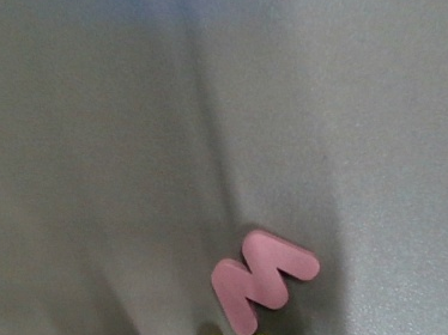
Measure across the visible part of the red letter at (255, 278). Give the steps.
Real size ≈ 3.1 cm
Edges: (223, 308), (293, 244)
Size in the image = √((293 − 223)² + (308 − 244)²) = 95 px
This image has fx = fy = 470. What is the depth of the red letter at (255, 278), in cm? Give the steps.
Depth = focal length × real size ÷ size in the image = 470 × 3.1 ÷ 95 = 15.3 cm
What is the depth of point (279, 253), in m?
0.149
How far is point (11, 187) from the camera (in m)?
0.155
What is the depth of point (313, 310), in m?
0.158
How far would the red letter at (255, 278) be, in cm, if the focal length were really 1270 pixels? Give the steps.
Depth = focal length × real size ÷ size in the image = 1270 × 3.1 ÷ 95 = 41.4 cm
